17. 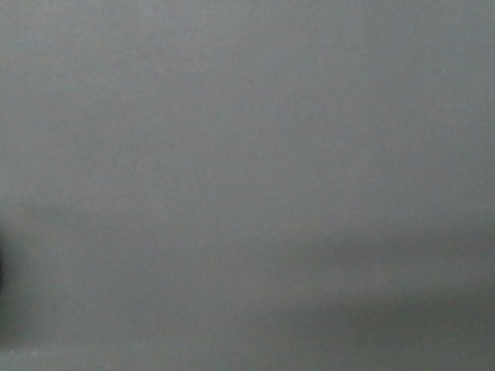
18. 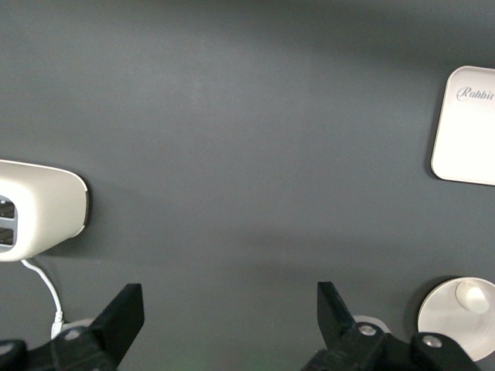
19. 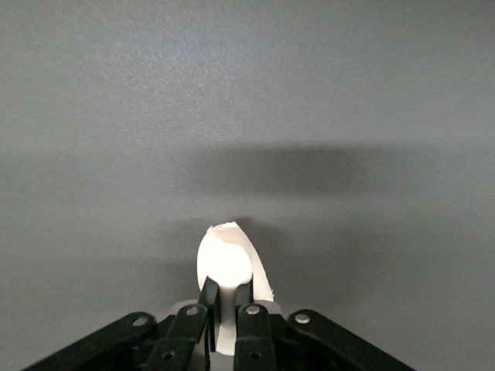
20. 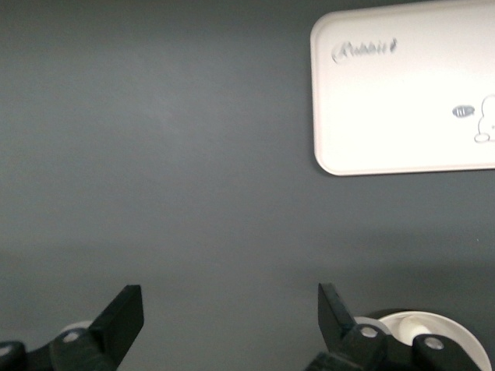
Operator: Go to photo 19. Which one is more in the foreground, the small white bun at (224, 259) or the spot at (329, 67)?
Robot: small white bun at (224, 259)
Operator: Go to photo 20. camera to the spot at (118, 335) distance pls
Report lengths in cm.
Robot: 12.3
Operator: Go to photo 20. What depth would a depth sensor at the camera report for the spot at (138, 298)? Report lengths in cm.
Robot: 14.7
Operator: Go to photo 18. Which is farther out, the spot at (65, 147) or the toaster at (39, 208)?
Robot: spot at (65, 147)
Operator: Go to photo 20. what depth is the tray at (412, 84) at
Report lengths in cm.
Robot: 41.2
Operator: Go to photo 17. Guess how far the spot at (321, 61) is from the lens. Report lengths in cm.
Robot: 57.5
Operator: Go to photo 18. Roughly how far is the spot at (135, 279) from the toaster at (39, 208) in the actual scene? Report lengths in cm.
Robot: 25.0
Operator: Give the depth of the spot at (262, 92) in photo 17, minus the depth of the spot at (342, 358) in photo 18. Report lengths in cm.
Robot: 49.6
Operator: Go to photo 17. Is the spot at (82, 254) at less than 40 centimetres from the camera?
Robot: no
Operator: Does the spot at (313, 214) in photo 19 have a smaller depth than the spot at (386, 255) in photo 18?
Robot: yes
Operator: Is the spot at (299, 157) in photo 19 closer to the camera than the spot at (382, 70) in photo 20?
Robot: yes
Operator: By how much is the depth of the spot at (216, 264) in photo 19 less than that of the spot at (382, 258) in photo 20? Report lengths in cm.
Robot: 29.6
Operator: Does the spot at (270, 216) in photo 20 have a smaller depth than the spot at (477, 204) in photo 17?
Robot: yes
